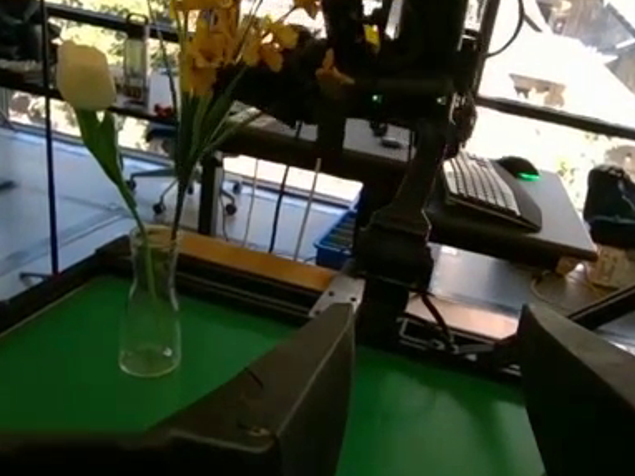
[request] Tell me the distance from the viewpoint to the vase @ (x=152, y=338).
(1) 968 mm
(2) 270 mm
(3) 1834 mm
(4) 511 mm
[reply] (4)
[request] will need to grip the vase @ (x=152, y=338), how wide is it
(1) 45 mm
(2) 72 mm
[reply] (1)
